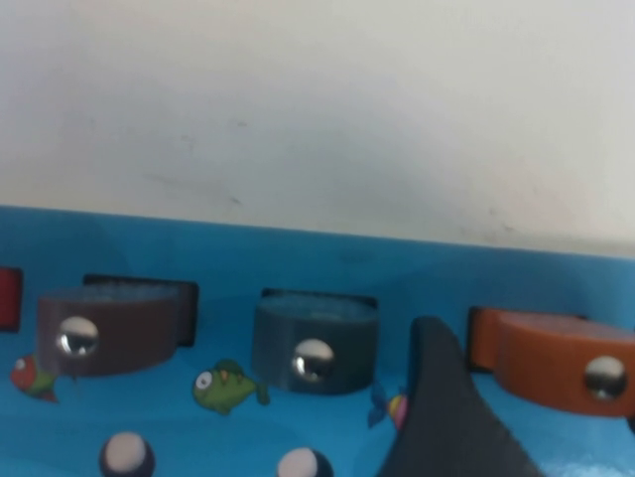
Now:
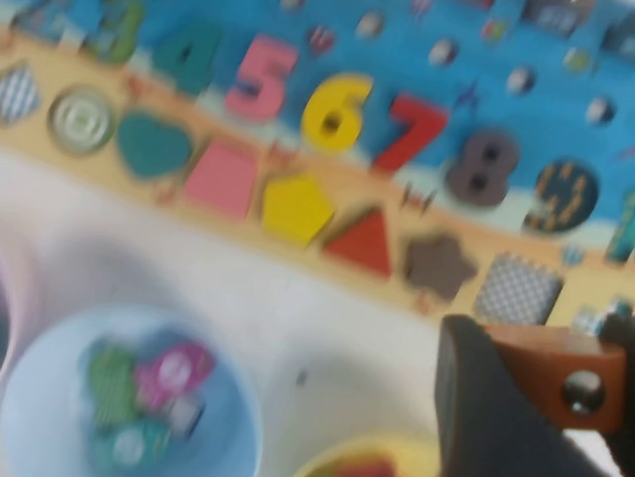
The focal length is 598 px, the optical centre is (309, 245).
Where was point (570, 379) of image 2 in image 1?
moved
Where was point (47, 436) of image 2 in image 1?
out of view
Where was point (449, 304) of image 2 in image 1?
out of view
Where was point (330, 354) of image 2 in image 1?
out of view
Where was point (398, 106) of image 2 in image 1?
out of view
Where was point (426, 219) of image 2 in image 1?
out of view
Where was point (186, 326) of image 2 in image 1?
out of view
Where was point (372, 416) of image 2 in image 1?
out of view
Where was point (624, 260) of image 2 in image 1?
out of view
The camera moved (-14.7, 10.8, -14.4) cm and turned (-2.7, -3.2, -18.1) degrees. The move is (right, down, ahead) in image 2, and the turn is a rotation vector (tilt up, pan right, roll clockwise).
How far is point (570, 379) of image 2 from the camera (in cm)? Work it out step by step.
Same point in image 1: it moved, so can't triangulate
Estimated depth ≈ 9.9 cm
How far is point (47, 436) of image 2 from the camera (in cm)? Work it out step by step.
Same point in image 1: out of view, so can't triangulate
Estimated depth ≈ 29.0 cm
